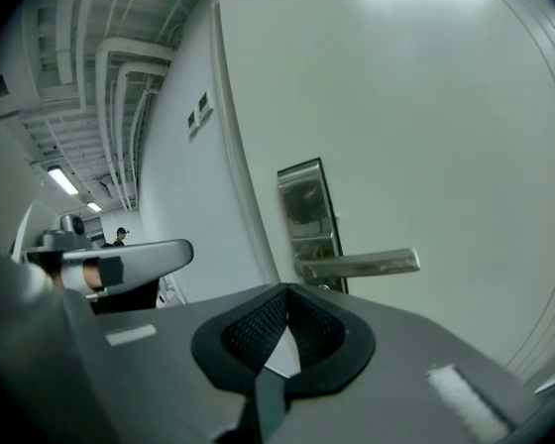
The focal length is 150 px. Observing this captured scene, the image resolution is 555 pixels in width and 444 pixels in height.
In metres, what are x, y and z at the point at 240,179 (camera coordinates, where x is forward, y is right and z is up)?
(0.356, -0.093, 0.103)

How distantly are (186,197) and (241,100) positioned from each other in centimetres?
58.1

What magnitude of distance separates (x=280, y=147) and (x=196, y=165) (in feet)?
1.535

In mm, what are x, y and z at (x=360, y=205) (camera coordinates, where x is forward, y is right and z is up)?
(160, 97, 19)

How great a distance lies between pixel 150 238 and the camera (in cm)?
160.9

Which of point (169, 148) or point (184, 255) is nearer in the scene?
point (184, 255)

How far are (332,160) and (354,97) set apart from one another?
8.2 cm

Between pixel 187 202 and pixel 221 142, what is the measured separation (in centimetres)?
40.4

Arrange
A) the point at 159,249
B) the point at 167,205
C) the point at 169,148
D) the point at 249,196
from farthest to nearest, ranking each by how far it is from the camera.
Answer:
the point at 167,205 → the point at 169,148 → the point at 249,196 → the point at 159,249

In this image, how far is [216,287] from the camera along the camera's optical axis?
2.255 ft

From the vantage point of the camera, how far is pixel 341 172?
0.164m

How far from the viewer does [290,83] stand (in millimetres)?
163

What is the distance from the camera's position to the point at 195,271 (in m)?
0.828

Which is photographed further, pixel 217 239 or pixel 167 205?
pixel 167 205

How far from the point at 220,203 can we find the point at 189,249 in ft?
1.188

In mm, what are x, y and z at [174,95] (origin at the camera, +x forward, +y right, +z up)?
(567, -570, 667)

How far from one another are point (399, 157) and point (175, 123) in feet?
3.000

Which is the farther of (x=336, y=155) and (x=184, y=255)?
(x=336, y=155)

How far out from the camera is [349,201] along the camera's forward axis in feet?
0.547

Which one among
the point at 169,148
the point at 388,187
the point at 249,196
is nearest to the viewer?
the point at 388,187

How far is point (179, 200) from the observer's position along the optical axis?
28.86 inches

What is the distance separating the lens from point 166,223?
103.9cm

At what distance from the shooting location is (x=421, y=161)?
109 millimetres
